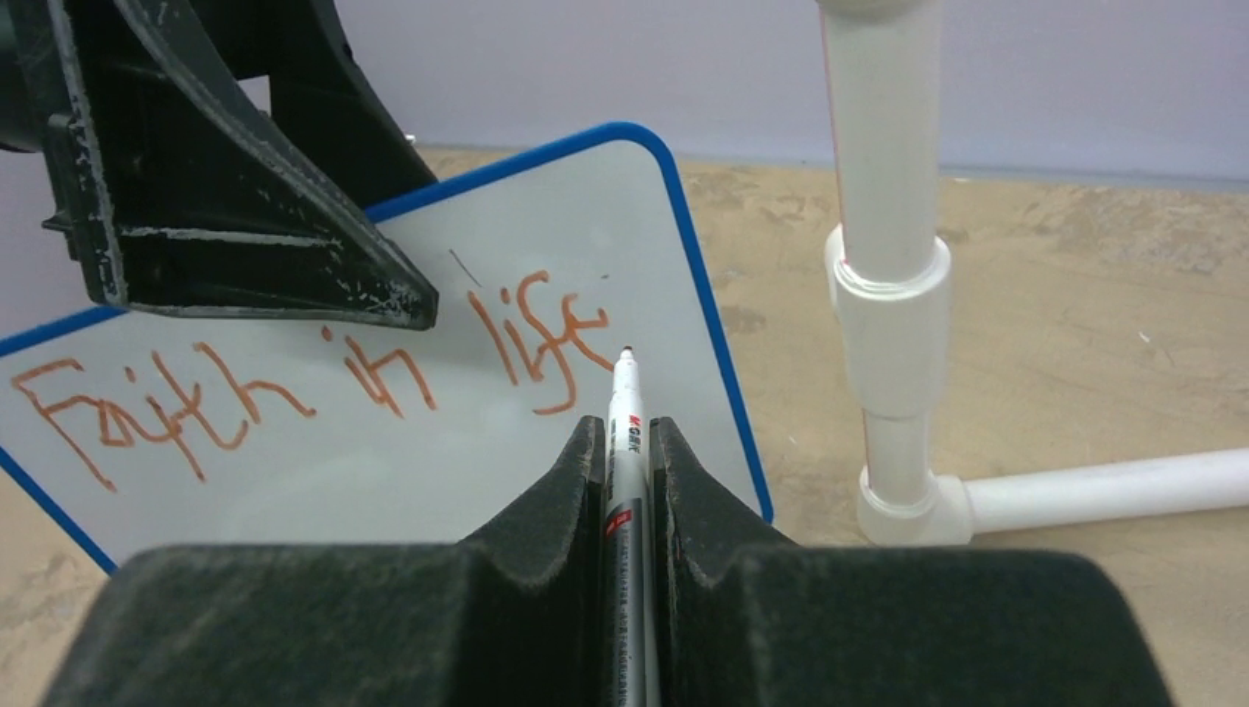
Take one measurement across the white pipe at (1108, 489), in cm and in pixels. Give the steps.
Physical size ≈ 2.5 cm
Edges: (1106, 464), (1112, 519)
Size in the image = √((1112 - 1106)² + (519 - 464)²) = 55 px
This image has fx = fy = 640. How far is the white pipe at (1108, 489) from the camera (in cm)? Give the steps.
Distance = focal length × physical size / size in the image = 640 × 2.5 / 55 = 29.1 cm
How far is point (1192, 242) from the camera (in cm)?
39.6
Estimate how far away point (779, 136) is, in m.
0.587
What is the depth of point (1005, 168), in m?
0.510
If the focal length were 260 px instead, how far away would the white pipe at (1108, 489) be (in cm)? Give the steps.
Distance = focal length × physical size / size in the image = 260 × 2.5 / 55 = 11.8 cm
